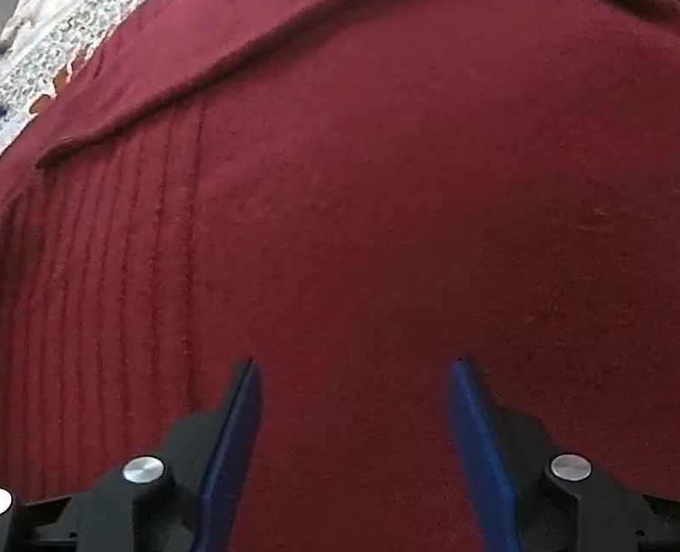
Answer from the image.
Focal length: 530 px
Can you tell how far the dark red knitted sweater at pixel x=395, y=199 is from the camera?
18.7 cm

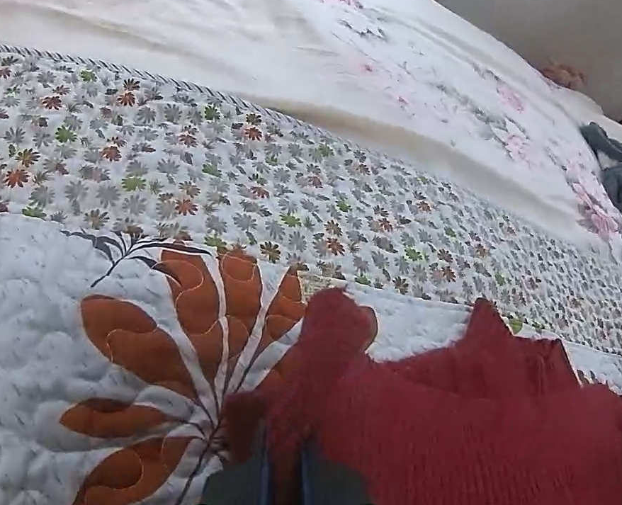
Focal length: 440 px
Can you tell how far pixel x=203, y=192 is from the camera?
27.0 cm

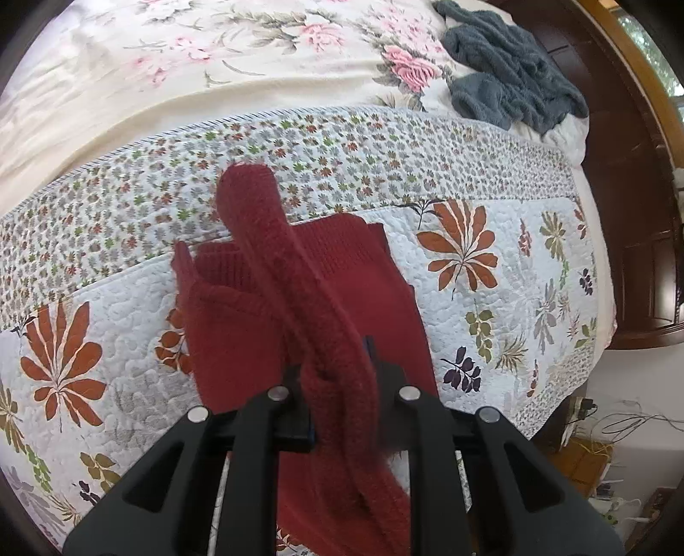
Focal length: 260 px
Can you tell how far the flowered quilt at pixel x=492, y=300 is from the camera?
39.1 cm

